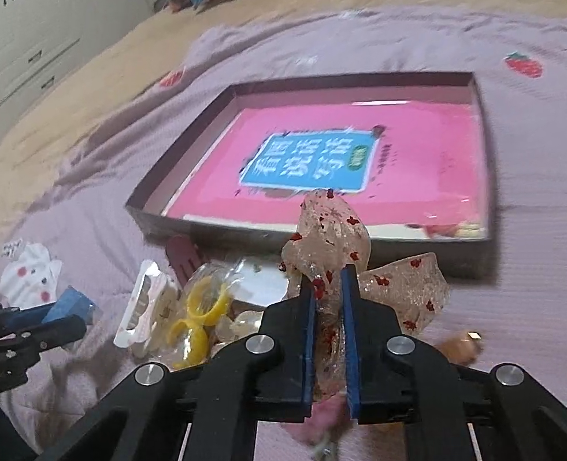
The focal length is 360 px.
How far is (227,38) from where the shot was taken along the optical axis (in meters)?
0.653

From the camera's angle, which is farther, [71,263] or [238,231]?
[71,263]

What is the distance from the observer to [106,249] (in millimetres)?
336

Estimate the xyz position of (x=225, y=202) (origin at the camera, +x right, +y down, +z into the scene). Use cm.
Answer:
(-5.5, -2.5, 33.0)

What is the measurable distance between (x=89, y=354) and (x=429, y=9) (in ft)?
2.386

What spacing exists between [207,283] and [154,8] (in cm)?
280.2

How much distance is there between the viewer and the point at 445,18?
48.7cm

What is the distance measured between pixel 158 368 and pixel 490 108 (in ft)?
1.212

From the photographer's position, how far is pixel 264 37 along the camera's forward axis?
0.602 metres

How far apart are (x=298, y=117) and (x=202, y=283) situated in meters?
0.236

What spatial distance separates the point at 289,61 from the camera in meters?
0.498

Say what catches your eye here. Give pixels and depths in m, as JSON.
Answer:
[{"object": "pink book", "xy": [343, 155], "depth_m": 0.320}, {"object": "shallow box", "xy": [254, 229], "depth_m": 0.243}]

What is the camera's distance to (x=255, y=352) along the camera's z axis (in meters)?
0.078

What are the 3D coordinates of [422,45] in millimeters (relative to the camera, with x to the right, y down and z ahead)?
(196, -264, 432)

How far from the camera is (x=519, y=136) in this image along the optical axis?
0.269m

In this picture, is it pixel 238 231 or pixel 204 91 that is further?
pixel 204 91

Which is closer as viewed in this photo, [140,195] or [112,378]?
[112,378]

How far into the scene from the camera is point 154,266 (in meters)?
0.272
